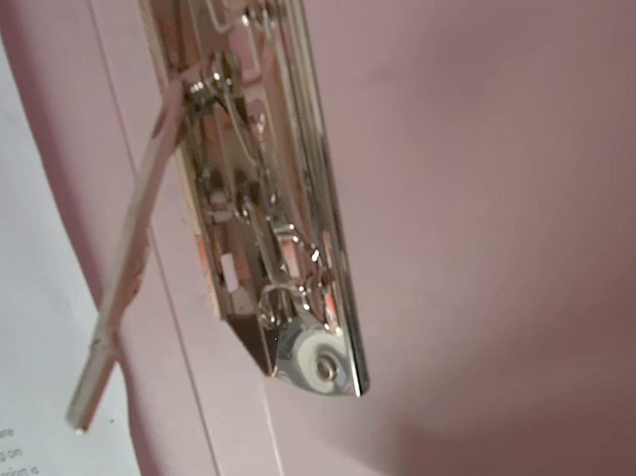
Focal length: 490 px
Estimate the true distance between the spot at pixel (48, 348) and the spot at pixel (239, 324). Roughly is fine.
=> ~2 inches
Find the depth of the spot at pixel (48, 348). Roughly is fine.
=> ~5 inches
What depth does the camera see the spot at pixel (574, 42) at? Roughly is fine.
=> ~3 inches
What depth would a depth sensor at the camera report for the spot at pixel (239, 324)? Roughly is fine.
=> ~5 inches
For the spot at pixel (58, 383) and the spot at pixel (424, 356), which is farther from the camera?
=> the spot at pixel (58, 383)
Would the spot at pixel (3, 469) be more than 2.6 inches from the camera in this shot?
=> yes
